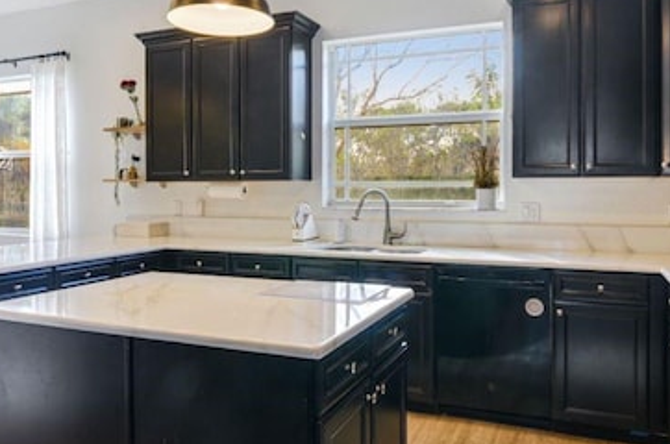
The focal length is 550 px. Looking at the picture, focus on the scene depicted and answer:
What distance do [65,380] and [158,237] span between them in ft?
8.66

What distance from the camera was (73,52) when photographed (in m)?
4.99

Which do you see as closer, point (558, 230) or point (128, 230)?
point (558, 230)

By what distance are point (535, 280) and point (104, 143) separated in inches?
152

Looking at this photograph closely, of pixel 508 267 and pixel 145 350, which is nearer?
pixel 145 350

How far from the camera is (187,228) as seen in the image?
15.0ft

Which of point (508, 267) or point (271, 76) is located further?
point (271, 76)

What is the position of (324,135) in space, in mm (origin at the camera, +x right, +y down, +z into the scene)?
(-70, -649, 4039)

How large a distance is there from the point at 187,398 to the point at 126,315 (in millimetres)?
352

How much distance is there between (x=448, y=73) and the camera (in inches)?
146

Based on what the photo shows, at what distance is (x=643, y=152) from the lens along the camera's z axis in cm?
282

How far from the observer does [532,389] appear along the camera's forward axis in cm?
295

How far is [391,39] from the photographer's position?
12.5 feet

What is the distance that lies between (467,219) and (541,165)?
0.65m

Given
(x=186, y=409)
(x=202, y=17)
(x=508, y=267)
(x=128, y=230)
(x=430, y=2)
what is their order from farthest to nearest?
(x=128, y=230) → (x=430, y=2) → (x=508, y=267) → (x=202, y=17) → (x=186, y=409)

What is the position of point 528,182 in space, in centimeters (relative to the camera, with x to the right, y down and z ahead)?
(124, -26, 344)

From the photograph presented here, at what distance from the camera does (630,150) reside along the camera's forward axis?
9.33 feet

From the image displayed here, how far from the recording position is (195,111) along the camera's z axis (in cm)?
407

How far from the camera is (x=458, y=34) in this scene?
3.63 metres

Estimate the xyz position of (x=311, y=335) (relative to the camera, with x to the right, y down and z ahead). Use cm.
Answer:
(-6, 30, 154)

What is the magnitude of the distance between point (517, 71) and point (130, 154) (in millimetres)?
3345

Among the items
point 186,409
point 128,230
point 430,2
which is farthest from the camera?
point 128,230

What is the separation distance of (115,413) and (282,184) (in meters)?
2.64
